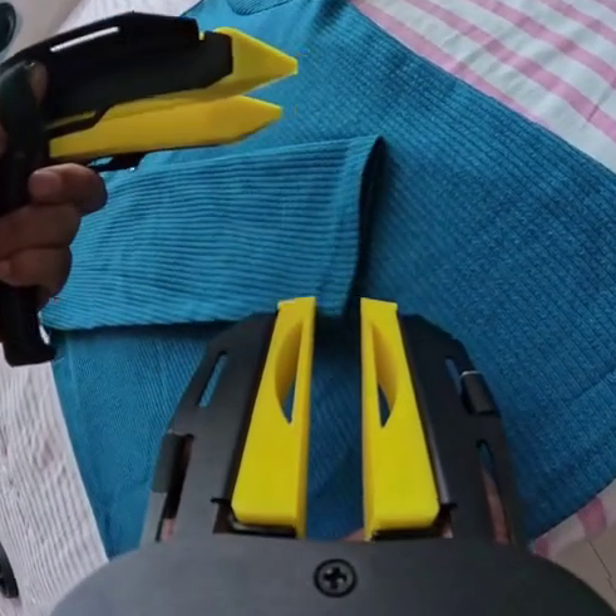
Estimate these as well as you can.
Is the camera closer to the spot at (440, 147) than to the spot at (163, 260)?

yes

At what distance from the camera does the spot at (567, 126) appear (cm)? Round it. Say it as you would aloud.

sixteen centimetres

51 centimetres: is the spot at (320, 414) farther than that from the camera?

no

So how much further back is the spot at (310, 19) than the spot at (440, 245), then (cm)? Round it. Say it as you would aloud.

seven centimetres

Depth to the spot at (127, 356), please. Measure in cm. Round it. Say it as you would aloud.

thirty-two centimetres

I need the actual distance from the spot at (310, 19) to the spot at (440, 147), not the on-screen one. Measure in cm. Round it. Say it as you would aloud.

twenty centimetres

